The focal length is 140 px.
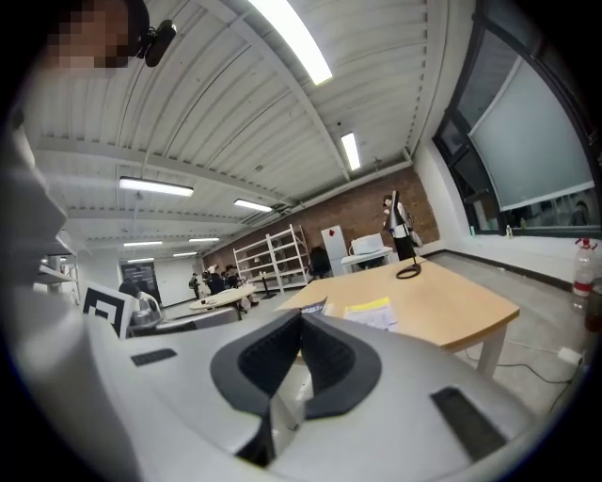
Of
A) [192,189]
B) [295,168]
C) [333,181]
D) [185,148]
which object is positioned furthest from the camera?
[333,181]

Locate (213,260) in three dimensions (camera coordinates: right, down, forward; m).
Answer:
(-3.825, 0.946, 5.765)

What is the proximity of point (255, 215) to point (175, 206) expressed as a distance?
248.0 centimetres

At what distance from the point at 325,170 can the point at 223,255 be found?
511.7 centimetres

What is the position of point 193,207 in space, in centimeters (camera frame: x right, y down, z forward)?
(-274.9, -82.3, 313.0)

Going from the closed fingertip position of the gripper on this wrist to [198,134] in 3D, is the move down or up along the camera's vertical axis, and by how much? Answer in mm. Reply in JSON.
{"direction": "up", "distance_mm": 1447}

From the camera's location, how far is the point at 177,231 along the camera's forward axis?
13.174 feet

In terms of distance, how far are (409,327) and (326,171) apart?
12.146 feet

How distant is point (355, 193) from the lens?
3.906 meters

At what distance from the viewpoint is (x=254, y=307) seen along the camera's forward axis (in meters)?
3.560

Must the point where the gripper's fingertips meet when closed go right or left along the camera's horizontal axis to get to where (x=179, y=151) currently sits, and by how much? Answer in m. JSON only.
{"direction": "left", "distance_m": 1.726}

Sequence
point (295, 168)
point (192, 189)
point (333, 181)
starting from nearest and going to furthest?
point (192, 189) < point (295, 168) < point (333, 181)

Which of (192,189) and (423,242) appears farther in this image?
(423,242)

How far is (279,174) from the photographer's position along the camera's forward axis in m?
3.028

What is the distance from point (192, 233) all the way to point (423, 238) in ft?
25.100

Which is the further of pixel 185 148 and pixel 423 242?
pixel 423 242

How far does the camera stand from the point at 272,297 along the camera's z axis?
165.21 inches

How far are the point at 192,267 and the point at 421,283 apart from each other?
730.0cm

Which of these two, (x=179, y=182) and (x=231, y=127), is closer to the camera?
(x=231, y=127)

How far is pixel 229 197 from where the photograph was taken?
3301 mm

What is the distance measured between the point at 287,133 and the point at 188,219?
339.4 cm

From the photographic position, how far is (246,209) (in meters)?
4.355

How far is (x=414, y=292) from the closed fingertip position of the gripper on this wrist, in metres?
0.661

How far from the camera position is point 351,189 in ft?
12.969

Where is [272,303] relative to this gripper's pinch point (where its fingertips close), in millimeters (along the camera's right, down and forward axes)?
(-724, 1698, 3510)

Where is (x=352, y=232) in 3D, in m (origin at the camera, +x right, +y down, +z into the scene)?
(1.564, -0.184, 4.018)

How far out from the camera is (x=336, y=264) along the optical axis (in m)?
3.638
